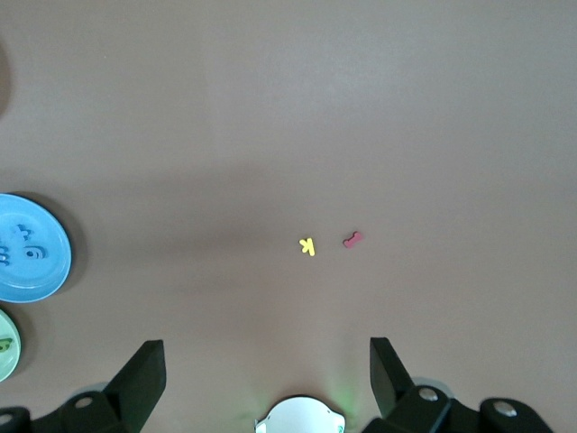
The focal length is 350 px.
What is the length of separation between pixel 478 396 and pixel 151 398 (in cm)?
82.3

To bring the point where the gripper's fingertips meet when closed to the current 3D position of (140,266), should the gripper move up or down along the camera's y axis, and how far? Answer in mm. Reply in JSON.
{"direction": "down", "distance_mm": 29}

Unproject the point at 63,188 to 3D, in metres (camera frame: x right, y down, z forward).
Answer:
(-0.389, -0.050, 0.592)

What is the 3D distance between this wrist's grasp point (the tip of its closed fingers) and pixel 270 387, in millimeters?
631

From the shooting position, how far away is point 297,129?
22.71 inches

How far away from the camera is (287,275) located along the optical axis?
0.65 meters

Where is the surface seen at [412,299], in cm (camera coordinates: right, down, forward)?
(23.5, 15.8, 67.2)

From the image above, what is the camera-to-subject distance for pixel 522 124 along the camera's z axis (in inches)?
22.96

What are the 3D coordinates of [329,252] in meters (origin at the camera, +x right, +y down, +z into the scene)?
(0.071, 0.062, 0.639)

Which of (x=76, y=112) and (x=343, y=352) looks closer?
(x=76, y=112)

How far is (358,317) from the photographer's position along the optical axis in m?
0.68

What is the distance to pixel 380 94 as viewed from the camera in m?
0.56

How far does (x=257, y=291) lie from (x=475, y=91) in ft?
1.68

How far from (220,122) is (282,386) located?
21.19 inches

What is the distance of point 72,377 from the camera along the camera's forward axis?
70.3cm

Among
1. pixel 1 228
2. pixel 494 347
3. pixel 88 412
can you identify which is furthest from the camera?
pixel 494 347

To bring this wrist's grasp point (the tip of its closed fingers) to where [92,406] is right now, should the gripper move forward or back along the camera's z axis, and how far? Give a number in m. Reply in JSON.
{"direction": "back", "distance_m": 0.063}

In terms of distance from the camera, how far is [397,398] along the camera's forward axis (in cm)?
11.3

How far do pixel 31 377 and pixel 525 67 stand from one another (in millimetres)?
1077

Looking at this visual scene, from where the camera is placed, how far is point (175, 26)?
52.9 centimetres

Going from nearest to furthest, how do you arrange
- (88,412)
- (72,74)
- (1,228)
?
(88,412) < (72,74) < (1,228)

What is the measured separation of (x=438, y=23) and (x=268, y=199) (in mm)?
388

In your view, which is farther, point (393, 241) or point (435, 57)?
point (393, 241)

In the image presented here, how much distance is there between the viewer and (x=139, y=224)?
61.3 cm

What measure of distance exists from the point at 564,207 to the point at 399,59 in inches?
15.93

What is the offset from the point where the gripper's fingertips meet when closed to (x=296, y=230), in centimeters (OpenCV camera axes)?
(2.1, -3.7, 46.2)
